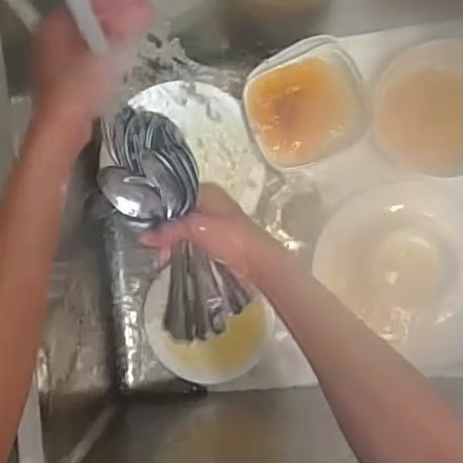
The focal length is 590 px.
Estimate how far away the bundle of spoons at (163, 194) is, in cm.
57.2
